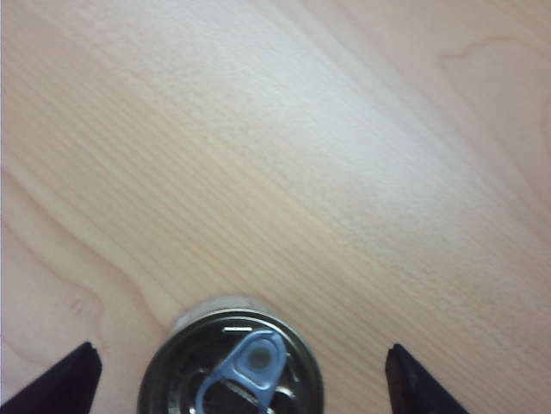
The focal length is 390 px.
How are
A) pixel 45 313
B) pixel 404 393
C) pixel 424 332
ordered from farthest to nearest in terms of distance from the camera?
pixel 424 332 > pixel 45 313 > pixel 404 393

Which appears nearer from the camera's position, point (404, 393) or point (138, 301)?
point (404, 393)

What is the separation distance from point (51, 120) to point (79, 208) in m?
0.035

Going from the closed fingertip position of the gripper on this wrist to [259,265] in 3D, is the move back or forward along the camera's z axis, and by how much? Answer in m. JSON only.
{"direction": "forward", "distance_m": 0.061}

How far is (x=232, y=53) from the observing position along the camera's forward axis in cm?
16.5

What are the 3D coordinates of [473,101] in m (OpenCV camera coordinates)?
(0.090, -0.048, 0.182)

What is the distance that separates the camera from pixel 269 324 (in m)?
0.118

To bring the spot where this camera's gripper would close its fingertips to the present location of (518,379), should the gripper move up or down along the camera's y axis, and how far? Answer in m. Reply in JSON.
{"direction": "down", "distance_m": 0.038}

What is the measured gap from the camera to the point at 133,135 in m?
0.154

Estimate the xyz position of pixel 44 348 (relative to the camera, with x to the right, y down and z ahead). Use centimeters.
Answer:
(-8.4, 5.1, 14.0)

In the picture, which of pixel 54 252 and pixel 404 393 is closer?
pixel 404 393

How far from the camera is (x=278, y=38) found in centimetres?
16.9

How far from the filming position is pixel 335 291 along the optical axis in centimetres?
16.0

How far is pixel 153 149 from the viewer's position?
154 mm

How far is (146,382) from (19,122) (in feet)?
0.351

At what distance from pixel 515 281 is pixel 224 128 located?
0.473 ft

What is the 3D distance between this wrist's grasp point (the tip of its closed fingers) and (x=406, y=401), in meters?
0.038

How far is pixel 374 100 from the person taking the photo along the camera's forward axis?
0.569 ft

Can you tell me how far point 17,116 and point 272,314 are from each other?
122 mm

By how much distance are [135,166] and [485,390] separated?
17.1 centimetres

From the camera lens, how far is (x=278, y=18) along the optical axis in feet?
0.557

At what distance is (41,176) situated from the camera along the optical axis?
146 millimetres

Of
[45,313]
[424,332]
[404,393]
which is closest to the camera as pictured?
[404,393]

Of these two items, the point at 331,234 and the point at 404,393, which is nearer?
the point at 404,393

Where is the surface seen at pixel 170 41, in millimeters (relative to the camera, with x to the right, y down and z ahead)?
(-45, -67, 160)

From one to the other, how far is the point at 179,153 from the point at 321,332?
0.091 metres

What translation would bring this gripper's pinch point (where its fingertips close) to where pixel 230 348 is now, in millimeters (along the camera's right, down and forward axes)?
(-6, 5, 19)
